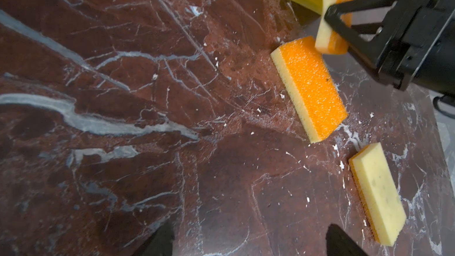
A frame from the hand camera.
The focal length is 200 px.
Which one, the pale yellow sponge seen at <377, 189> or the shelved orange sponge seen at <297, 60>, is not the rightmost of the two? The shelved orange sponge
If the photo is flipped horizontally, on which side of the pale yellow sponge seen at <377, 189> would the shelved orange sponge seen at <297, 60> appear: left or right? Right
